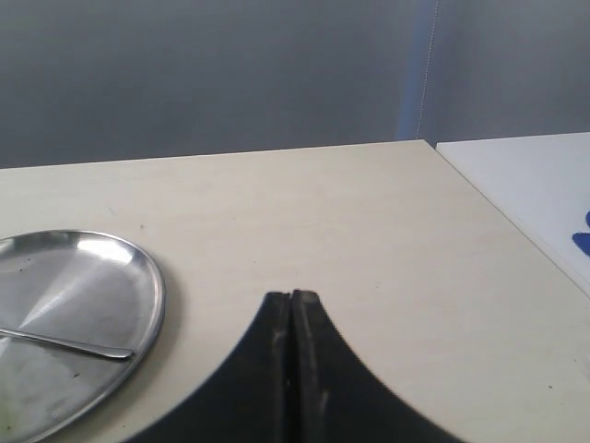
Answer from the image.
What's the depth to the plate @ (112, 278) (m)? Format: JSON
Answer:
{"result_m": 0.452}
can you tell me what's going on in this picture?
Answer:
a dark gripper points out over a pale, mostly empty table, with a round metal plate holding a thin metal utensil at the left and a grey wall behind.
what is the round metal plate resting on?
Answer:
the pale table
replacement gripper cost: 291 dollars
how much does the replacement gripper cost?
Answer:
the replacement gripper costs 291 dollars.
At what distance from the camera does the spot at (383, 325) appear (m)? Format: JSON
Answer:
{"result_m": 0.411}
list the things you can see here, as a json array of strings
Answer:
["pale table", "round metal plate", "thin metal utensil", "black gripper", "grey wall", "dark blue object at the right edge"]
